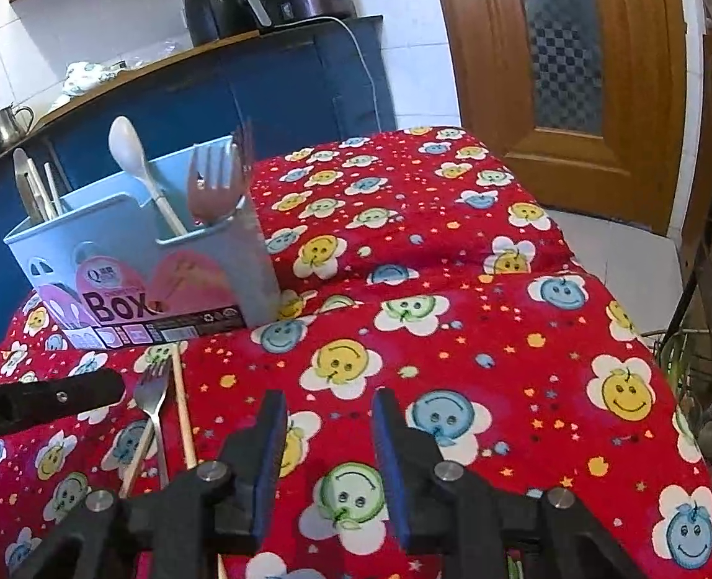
the surface at (364,219)–the wooden chopstick at (183,407) distance - 7.6 inches.
farther from lens, the wooden chopstick at (183,407) or the surface at (539,184) - The surface at (539,184).
direct distance the surface at (116,231)–the surface at (376,249) - 6.7 inches.
